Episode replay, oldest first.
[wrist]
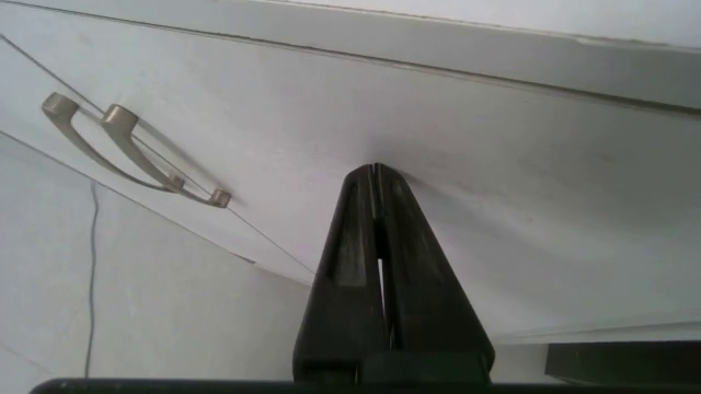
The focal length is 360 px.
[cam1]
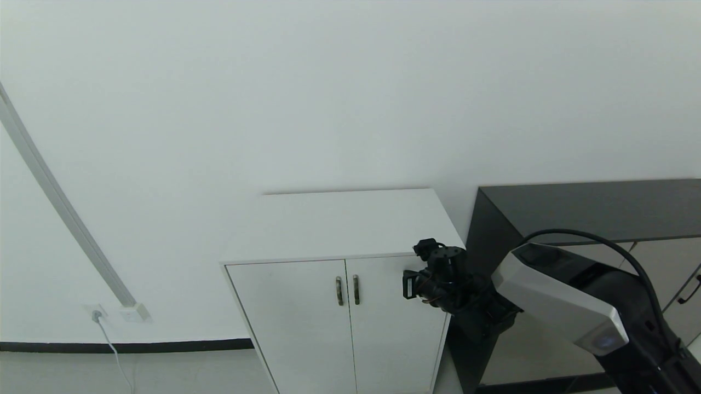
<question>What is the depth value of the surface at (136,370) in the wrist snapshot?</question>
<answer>Roughly 0.950 m</answer>
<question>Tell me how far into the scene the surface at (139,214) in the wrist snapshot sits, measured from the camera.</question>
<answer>Roughly 1.075 m</answer>
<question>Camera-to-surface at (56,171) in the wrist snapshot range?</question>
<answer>Roughly 1.198 m</answer>
